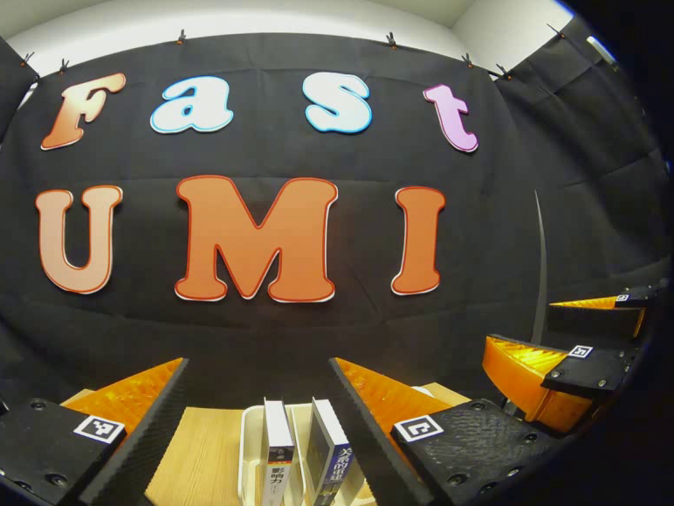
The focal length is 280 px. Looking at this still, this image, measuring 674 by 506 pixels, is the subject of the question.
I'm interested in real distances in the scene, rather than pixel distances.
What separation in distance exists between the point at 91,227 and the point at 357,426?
740 mm

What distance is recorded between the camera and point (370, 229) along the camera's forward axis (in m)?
0.675

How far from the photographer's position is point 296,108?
62.6 centimetres

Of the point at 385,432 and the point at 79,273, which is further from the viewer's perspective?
the point at 79,273

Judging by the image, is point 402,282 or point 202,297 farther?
point 402,282

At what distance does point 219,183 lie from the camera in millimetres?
567

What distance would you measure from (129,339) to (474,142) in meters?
1.229

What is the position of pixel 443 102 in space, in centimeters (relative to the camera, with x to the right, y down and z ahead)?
(40.4, -54.1, 76.7)

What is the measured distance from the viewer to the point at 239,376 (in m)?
0.624

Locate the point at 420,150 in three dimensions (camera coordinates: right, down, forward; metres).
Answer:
(0.255, -0.315, 0.727)

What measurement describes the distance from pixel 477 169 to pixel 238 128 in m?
0.740

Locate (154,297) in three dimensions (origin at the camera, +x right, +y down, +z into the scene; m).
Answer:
(-0.419, 0.129, 0.545)

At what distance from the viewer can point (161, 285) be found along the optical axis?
0.548 meters

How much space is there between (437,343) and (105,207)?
100.6cm

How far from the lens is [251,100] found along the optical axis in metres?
0.604

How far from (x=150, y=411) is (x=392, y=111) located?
0.857 metres

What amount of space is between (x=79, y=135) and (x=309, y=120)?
2.176 ft

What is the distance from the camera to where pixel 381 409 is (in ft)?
0.320

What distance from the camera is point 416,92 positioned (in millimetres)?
740

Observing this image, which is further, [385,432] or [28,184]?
[28,184]

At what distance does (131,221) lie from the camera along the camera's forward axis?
20.45 inches
